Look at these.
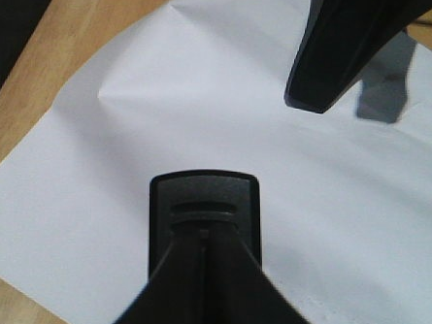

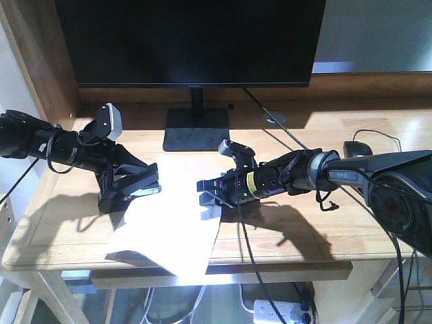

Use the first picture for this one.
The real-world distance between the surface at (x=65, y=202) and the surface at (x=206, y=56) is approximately 12.1 cm.
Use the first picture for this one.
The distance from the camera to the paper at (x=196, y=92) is 28.0 cm.
